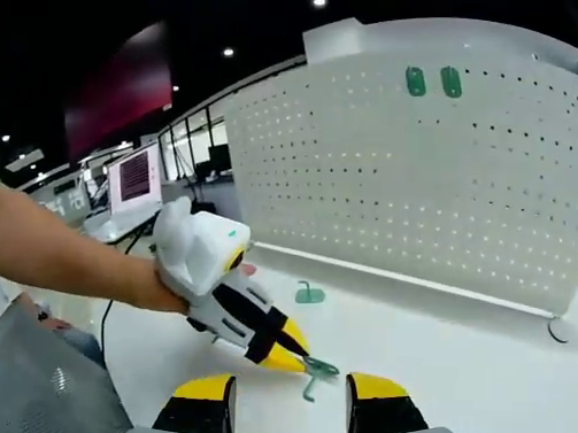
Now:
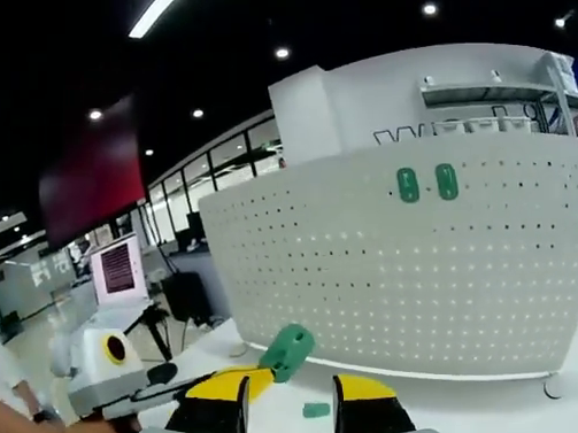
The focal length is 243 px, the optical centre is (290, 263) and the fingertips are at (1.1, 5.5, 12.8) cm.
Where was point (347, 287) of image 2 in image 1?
[355, 189]
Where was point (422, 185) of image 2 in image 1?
[428, 83]
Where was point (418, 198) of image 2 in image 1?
[425, 92]
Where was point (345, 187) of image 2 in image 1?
[359, 83]
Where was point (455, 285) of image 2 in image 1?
[458, 196]
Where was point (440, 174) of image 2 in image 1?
[445, 75]
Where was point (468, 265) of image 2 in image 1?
[471, 174]
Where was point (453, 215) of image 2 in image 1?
[457, 114]
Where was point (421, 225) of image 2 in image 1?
[427, 120]
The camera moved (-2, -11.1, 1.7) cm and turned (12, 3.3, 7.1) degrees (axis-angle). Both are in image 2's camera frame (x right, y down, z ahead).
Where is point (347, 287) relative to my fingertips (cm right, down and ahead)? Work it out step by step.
In image 1: (355, 189)
Lens distortion: too large to triangulate
Estimated depth ~ 36.9 cm
Right of the camera ~ 8.9 cm
Down from the camera ~ 3.7 cm
From the fingertips = (right, down, depth) - fingertips = (8.9, 3.7, 36.9) - (1.1, 5.5, 12.8) = (7.8, -1.8, 24.1) cm
Between the fingers? no
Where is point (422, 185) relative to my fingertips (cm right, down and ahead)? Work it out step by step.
In image 1: (428, 83)
Lens distortion: too large to triangulate
Estimated depth ~ 25.5 cm
Right of the camera ~ 16.2 cm
Down from the camera ~ -9.6 cm
From the fingertips = (right, down, depth) - fingertips = (16.2, -9.6, 25.5) - (1.1, 5.5, 12.8) = (15.1, -15.1, 12.7) cm
Between the fingers? no
